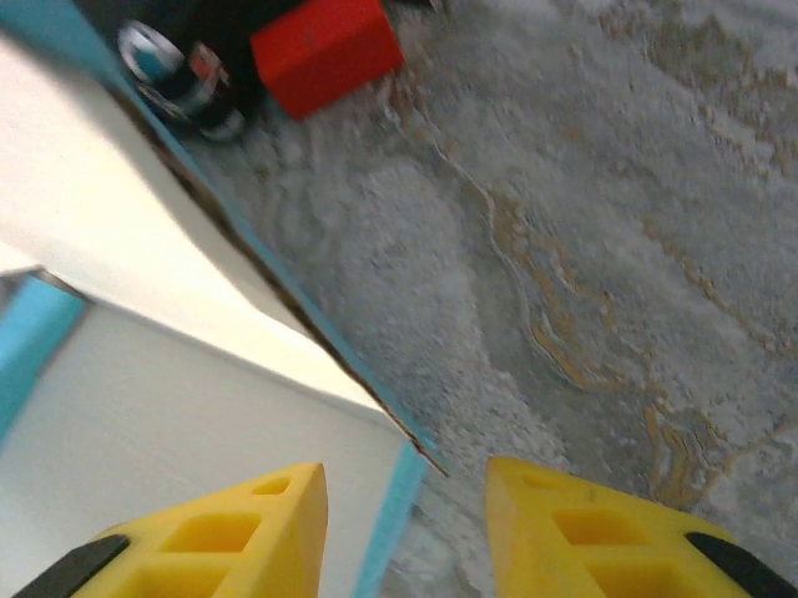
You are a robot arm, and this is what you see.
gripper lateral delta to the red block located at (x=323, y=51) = 0.033 m to the left.
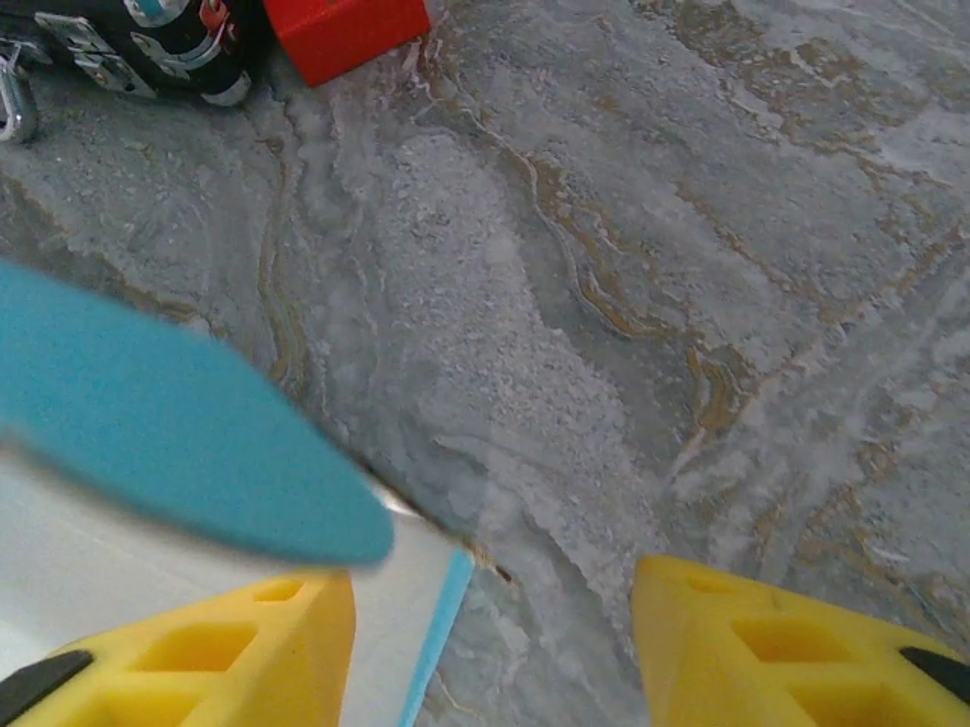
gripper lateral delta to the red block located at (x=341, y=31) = 0.060 m to the left.
